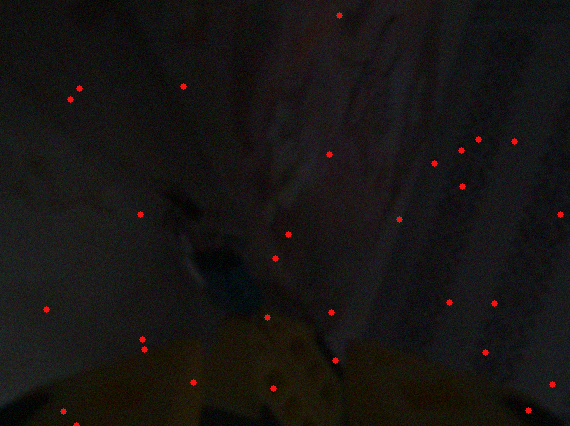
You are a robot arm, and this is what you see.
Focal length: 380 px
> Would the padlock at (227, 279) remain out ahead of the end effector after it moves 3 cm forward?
yes
